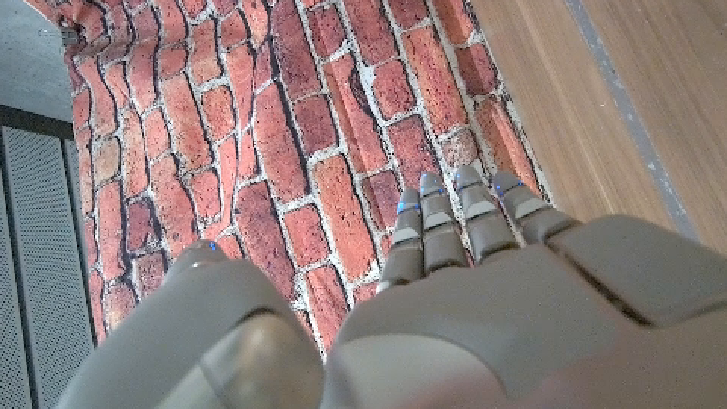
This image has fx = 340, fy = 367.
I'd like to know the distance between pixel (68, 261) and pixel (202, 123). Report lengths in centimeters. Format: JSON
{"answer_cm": 99}
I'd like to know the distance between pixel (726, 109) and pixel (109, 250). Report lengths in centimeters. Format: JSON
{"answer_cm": 85}
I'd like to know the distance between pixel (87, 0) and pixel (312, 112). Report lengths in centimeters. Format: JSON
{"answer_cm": 69}
